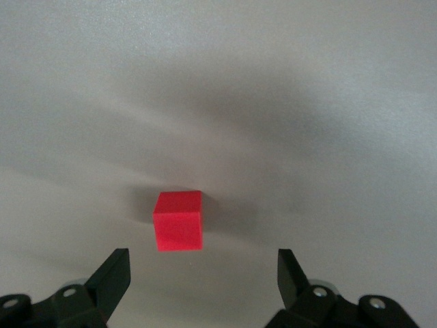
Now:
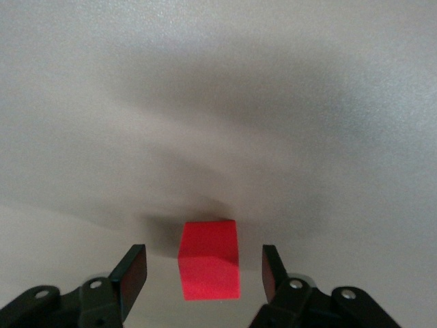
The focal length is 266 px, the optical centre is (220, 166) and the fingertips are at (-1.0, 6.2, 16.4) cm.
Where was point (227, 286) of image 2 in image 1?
[191, 239]
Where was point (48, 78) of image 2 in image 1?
[53, 72]
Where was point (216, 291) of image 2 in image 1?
[183, 243]
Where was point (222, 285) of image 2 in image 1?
[188, 238]
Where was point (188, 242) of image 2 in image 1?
[161, 205]
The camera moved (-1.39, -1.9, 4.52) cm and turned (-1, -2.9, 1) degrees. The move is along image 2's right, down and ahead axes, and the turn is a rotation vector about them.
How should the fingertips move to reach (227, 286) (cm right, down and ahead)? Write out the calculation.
Same point in image 1: (191, 239)
Lens distortion: small
With the camera's turn undone = (191, 239) rotated by (1, 2.9, -1) degrees = (206, 234)
Shift in y = 234 - 286 = -52 px
Pixels from centre = 234 - 166 = 68 px
Depth = (focal length * move down - pixels from centre * move ahead) / shift = (266 * (-1.9) - 68 * 4.52) / (-52) = (-505.4 - 307.36) / (-52) = -812.76 / (-52) = 15.6 cm
Right of the camera = (x - centre x) * depth / focal length = (227 - 220) * 15.6 / 266 = 0.4 cm
Down from the camera = (y - centre y) * depth / focal length = (286 - 166) * 15.6 / 266 = 7.0 cm
Offset = (right, down, depth) - fingertips = (0.4, 7.0, 15.6) - (-1.0, 6.2, 16.4) = (1.4, 0.8, -0.8) cm
Between the fingers? yes
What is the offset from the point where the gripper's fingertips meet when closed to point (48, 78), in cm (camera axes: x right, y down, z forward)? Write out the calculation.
Same point in image 1: (53, 72)
Lens distortion: small
With the camera's turn undone = (53, 72) rotated by (1, 2.9, -1) degrees = (69, 72)
Shift in x = 69 - 48 = 21 px
Pixels from centre = 69 - 220 = -151 px
Depth = (focal length * move right - pixels from centre * move ahead) / shift = (266 * (-1.39) - (-151) * 4.52) / 21 = (-369.74 - (-682.52)) / 21 = 312.78 / 21 = 14.9 cm
Right of the camera: about -9.8 cm
Down from the camera: about -5.0 cm
Offset = (right, down, depth) - fingertips = (-9.8, -5.0, 14.9) - (-1.0, 6.2, 16.4) = (-8.8, -11.2, -1.5) cm
Between the fingers? no
